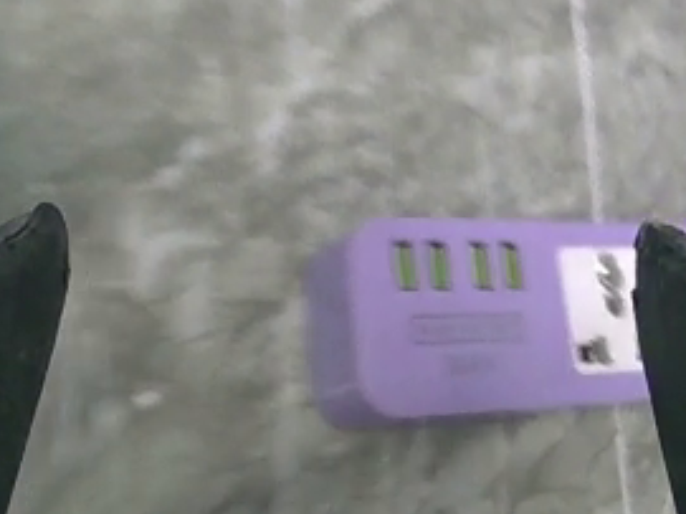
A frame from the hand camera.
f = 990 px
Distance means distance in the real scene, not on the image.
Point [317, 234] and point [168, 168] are 4.4 cm apart.
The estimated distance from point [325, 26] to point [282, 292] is 8.2 cm.
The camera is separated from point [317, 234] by 27.5 cm.
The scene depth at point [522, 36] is 32.2 cm.
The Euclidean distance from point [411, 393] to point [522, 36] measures 14.0 cm.
